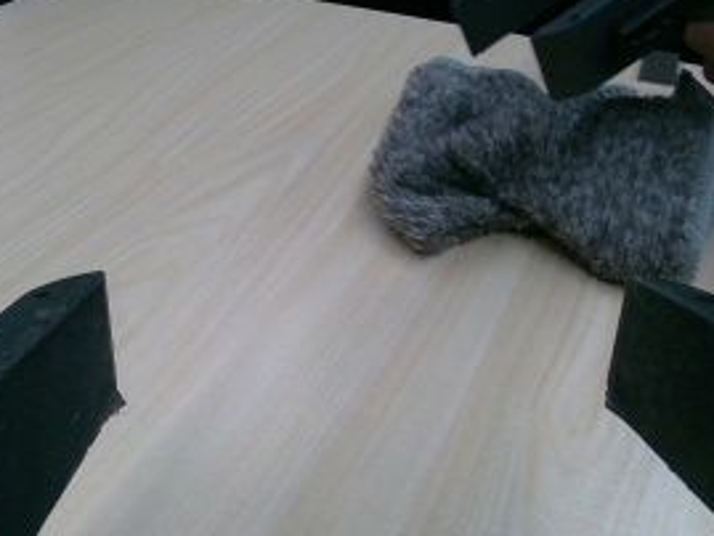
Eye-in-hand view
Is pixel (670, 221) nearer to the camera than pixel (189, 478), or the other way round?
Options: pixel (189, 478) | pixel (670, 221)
pixel (189, 478)
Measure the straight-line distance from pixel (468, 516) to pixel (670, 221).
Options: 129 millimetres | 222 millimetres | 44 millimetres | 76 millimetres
129 millimetres
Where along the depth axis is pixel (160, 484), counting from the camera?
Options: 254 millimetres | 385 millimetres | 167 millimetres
167 millimetres
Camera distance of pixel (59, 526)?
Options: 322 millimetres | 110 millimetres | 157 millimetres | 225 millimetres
157 millimetres
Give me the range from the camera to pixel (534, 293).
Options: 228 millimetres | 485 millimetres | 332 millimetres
228 millimetres
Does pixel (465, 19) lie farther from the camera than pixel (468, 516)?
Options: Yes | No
Yes
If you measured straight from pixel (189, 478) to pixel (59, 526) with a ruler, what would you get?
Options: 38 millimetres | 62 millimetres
38 millimetres
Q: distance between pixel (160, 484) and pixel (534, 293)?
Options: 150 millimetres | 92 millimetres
150 millimetres
